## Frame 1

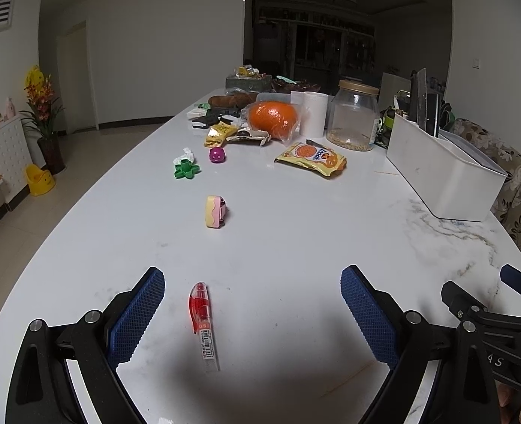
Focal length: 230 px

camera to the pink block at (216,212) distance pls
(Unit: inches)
~9.4 inches.
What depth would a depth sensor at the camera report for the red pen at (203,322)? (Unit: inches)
~6.1 inches.
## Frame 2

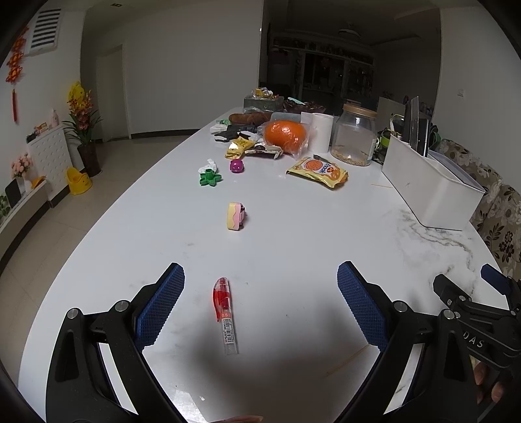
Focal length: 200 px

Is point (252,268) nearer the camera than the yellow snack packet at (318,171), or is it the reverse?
Point (252,268).
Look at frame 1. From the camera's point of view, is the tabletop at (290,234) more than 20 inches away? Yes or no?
No.
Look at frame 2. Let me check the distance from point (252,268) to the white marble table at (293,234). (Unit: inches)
~2.9 inches.
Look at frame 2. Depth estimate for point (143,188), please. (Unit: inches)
~12.8 inches.
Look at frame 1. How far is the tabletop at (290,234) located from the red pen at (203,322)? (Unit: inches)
~5.2 inches.
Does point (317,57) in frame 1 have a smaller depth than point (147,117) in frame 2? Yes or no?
No.
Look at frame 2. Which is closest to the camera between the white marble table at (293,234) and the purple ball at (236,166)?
The white marble table.
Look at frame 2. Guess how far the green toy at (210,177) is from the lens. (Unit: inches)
~13.3 inches.
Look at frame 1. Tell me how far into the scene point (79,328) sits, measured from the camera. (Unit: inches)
~2.0 inches.
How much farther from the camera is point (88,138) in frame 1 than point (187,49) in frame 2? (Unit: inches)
20.2 inches.
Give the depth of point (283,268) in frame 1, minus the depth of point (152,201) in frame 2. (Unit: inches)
-3.2 inches.
